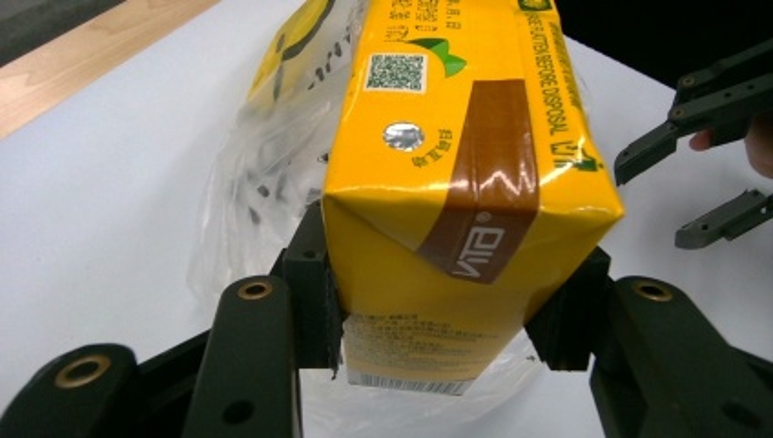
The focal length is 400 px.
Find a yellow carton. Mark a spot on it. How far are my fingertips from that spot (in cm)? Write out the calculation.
Where the fingertips would meet: at (422, 226), depth ≈ 11.2 cm
Yellow carton: at (471, 201), depth ≈ 5.8 cm
Forward = object depth − fingertip depth = 5.8 − 11.2 = -5.4 cm
Right of the fingertips ≈ 0.3 cm
Down from the fingertips ≈ -0.5 cm
Straight-line distance = √(forward² + right² + down²) = √((-5.4)² + 0.3² + (-0.5)²) = 5.4 cm
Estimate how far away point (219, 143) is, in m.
0.268
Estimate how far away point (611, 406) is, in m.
0.070
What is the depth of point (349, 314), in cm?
8.9
